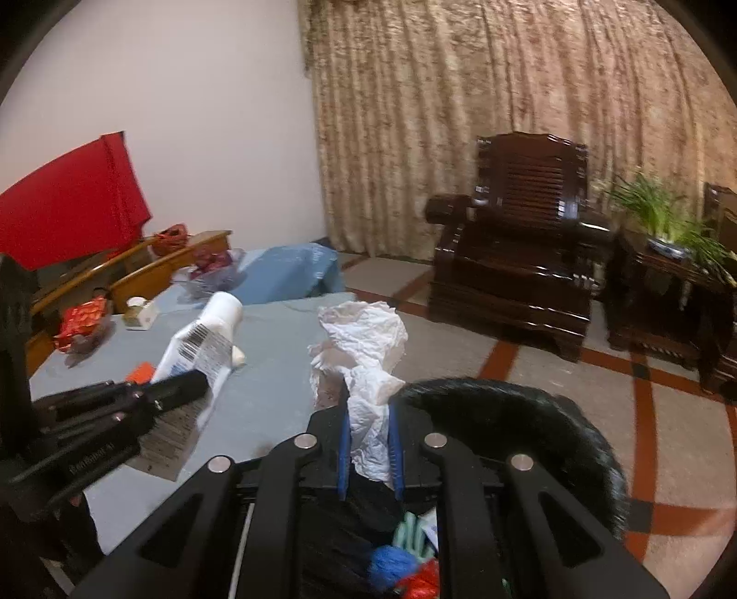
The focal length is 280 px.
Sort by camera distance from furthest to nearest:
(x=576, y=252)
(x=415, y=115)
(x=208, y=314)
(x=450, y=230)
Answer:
1. (x=415, y=115)
2. (x=450, y=230)
3. (x=576, y=252)
4. (x=208, y=314)

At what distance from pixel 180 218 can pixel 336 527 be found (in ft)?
6.655

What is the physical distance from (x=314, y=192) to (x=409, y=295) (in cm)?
149.9

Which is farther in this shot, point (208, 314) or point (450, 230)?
point (450, 230)

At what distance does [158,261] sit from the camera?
3.956ft

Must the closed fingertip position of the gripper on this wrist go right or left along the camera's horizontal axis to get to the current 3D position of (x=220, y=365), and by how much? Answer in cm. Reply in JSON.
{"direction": "left", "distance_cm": 9.8}

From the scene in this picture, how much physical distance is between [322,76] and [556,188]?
226.1cm

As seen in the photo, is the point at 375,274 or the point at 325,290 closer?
the point at 325,290

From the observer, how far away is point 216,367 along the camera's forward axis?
16.2 cm

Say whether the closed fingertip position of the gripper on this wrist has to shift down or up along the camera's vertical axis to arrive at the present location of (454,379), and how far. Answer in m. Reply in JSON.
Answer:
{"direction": "down", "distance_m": 0.044}

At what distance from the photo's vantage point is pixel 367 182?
7.336 feet

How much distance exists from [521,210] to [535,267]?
1.925ft

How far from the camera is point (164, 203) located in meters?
1.418

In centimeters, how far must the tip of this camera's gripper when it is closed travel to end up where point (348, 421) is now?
3.8

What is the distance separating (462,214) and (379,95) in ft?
4.736

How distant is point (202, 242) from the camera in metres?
1.418

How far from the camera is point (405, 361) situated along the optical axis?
1.208m

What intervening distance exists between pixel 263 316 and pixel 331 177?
228.1 centimetres

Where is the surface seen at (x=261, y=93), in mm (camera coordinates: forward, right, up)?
(1717, -903, 1855)

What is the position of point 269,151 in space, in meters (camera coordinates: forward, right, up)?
(1.988, -0.837, 1.357)

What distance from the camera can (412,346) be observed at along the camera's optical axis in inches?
50.77

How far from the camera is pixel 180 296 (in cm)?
83.5

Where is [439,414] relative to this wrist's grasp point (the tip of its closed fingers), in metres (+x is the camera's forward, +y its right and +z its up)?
(0.196, 0.085, -0.087)

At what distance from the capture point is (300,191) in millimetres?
2367

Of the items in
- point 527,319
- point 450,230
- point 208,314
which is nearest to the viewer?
point 208,314

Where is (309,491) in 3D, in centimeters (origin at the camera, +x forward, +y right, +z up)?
(6.5, -1.6, -4.8)

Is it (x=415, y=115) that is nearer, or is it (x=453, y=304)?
(x=453, y=304)
